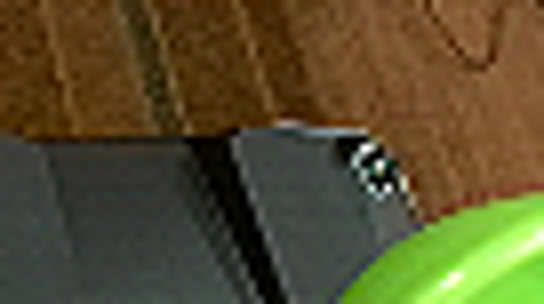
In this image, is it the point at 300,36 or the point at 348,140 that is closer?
the point at 348,140

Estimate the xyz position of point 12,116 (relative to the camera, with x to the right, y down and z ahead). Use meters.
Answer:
(-0.321, -0.045, 0.861)

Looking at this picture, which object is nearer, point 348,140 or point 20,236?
point 20,236

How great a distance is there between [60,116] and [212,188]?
0.311 m

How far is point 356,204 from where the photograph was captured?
2.487ft

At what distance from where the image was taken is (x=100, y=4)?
1.020m

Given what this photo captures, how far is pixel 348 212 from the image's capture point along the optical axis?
2.451 feet

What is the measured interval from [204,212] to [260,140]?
0.302 feet

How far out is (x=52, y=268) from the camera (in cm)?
51.9

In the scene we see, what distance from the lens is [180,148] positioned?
2.301 feet

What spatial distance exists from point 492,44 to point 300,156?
115.0 centimetres

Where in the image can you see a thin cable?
(420, 4)

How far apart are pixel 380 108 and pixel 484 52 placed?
452 millimetres

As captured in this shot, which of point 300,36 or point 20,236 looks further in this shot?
point 300,36

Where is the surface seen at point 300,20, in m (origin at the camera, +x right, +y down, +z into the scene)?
(0.044, -0.232, 1.316)

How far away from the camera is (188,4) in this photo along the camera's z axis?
1142 mm

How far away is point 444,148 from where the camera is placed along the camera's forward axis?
1.487 meters

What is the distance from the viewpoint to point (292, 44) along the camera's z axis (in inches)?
50.38
